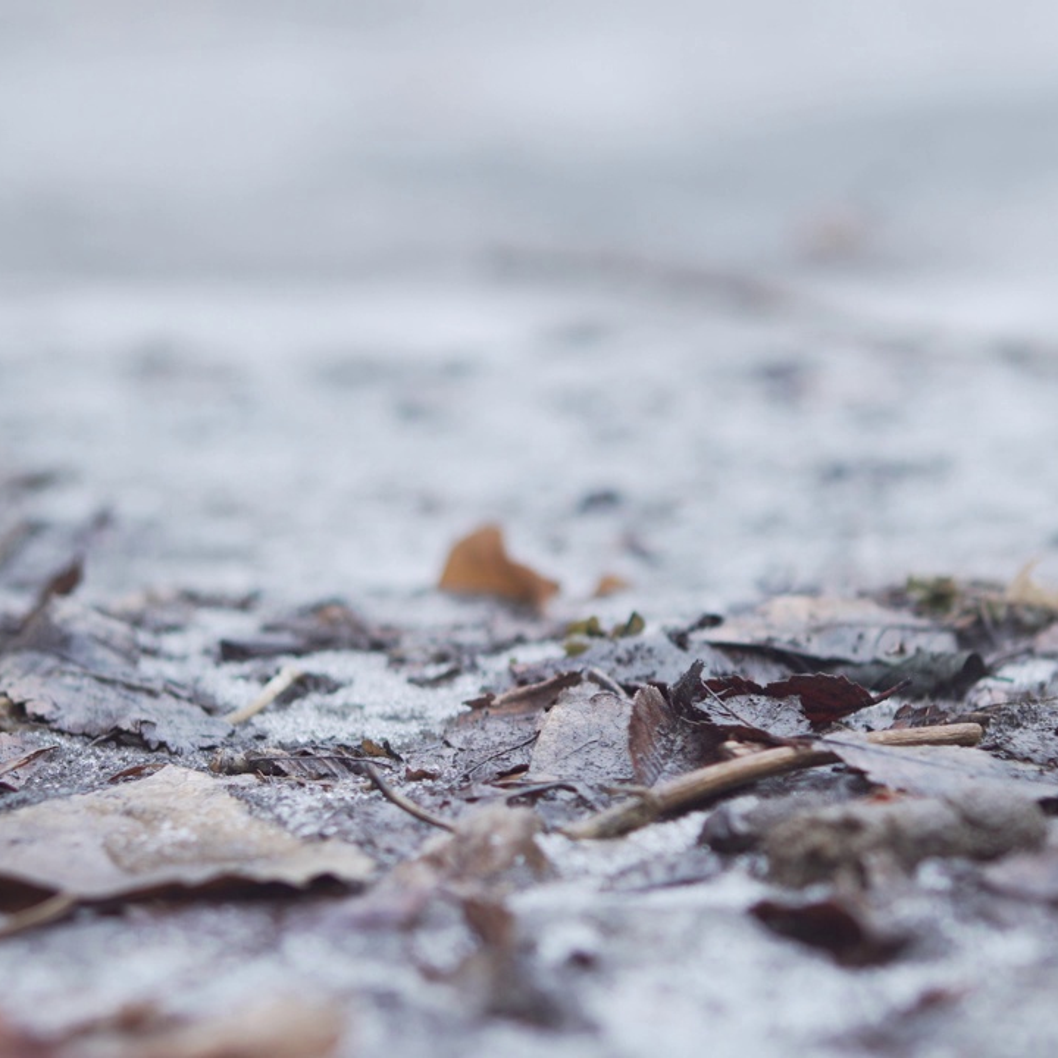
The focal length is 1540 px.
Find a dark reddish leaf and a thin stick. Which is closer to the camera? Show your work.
Dark reddish leaf: at (825, 697), depth ~ 21.2 cm
Thin stick: at (747, 776), depth ~ 18.3 cm
Compare the depths: 18.3 < 21.2
Answer: thin stick
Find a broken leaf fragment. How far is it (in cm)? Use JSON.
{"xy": [124, 842], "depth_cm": 17.1}
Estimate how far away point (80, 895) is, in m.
0.155
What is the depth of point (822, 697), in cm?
21.2
